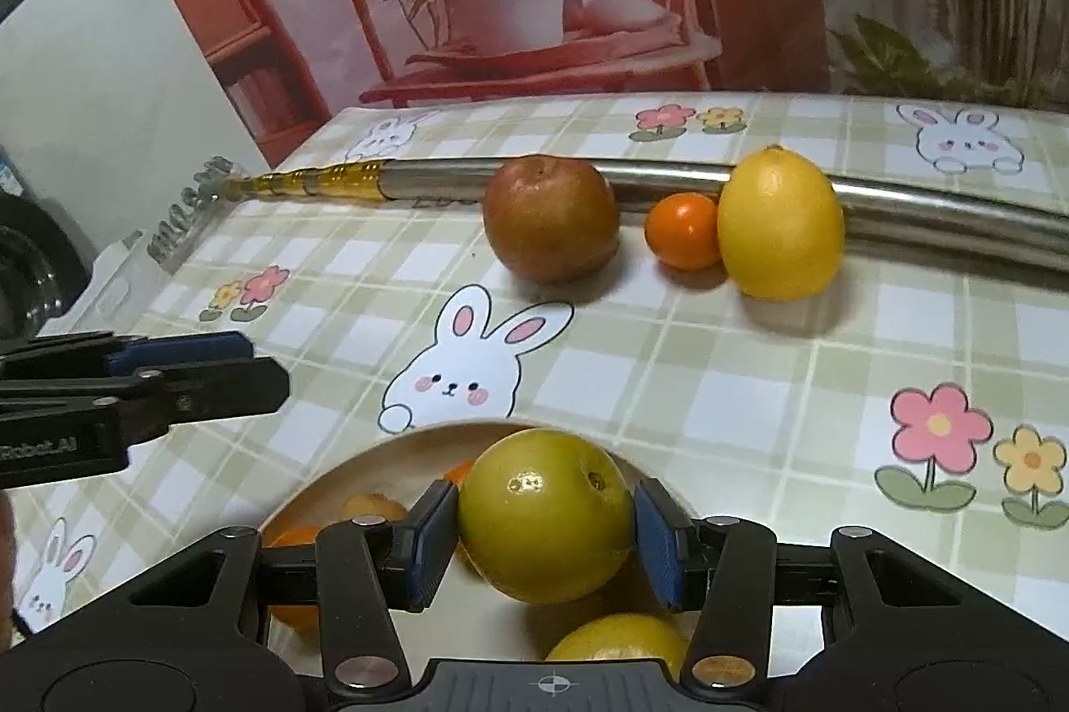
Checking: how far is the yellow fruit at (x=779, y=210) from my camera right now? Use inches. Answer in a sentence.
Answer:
From the viewpoint of this photo, the yellow fruit at (x=779, y=210) is 8.9 inches away.
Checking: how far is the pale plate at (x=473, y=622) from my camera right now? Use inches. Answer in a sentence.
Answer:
From the viewpoint of this photo, the pale plate at (x=473, y=622) is 7.6 inches away.
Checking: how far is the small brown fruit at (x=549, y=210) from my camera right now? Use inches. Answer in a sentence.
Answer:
From the viewpoint of this photo, the small brown fruit at (x=549, y=210) is 10.9 inches away.
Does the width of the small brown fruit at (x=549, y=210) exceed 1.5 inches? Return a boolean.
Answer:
True
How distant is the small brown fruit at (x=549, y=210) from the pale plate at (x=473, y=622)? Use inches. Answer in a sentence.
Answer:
The Euclidean distance from the pale plate at (x=473, y=622) to the small brown fruit at (x=549, y=210) measures 7.1 inches.
